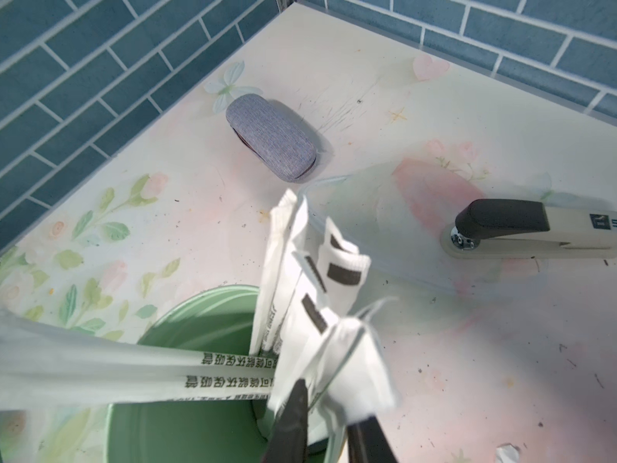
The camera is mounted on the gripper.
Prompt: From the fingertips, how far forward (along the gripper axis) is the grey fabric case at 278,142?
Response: Approximately 11in

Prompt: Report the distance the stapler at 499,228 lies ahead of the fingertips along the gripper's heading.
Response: Approximately 5in

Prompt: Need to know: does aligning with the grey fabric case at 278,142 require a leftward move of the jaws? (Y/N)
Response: Y

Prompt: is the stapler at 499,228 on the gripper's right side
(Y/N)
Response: Y

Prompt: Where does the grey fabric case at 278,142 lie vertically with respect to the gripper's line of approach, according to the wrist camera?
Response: Up: 2in

